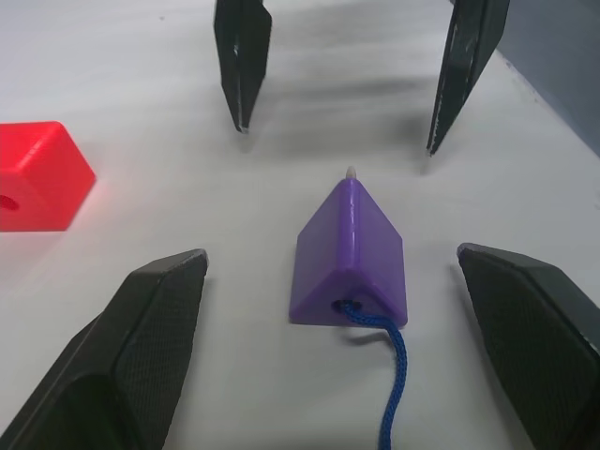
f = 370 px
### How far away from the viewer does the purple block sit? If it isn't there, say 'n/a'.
~8.2 centimetres

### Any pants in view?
no

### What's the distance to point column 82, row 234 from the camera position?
~13.3 centimetres

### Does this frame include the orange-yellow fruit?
no

